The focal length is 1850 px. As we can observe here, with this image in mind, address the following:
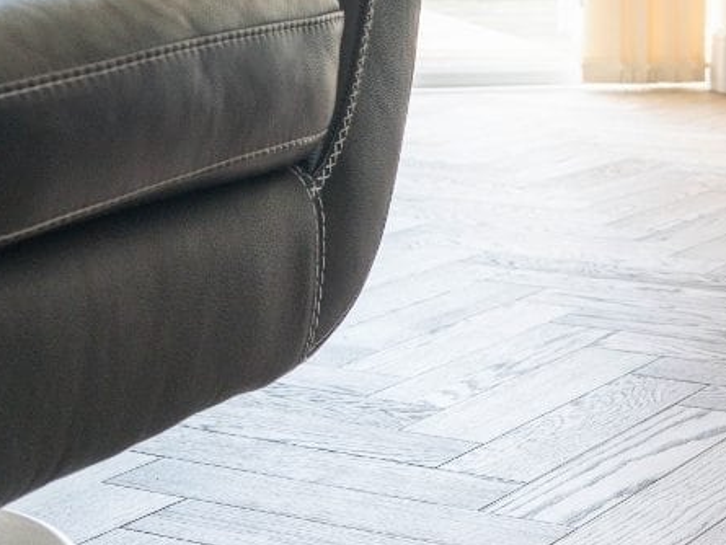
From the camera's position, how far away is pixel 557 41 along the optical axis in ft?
15.5

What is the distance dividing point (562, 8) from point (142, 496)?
3.22m

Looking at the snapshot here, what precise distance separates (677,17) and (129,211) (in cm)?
335

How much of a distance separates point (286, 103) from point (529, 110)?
9.32 feet

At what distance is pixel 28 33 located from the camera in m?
0.96

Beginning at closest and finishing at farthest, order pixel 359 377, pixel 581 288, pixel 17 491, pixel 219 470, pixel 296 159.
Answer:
pixel 17 491 → pixel 296 159 → pixel 219 470 → pixel 359 377 → pixel 581 288

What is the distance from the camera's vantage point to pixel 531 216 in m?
2.70

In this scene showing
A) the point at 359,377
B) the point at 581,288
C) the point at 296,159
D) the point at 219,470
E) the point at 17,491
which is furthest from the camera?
the point at 581,288

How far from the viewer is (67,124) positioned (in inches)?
38.1

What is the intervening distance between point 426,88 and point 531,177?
1.36 metres

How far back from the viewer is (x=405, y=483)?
1504mm

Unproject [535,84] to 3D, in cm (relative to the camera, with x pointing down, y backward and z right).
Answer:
(-45, -444, 42)

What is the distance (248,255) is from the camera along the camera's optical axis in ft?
3.79

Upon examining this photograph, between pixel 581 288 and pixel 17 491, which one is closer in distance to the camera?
pixel 17 491

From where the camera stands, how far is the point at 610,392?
175 centimetres

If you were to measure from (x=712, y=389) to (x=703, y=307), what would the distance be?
1.14ft

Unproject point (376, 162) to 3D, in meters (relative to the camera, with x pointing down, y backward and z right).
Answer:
(-0.08, -1.28, 0.01)

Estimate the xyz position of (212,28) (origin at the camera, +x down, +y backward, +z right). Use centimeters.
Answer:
(-14, -108, -9)

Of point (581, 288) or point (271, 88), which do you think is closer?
point (271, 88)

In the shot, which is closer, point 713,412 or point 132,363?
point 132,363

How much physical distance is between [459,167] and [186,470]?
1701 millimetres

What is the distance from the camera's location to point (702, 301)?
212 centimetres

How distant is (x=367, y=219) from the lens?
128cm
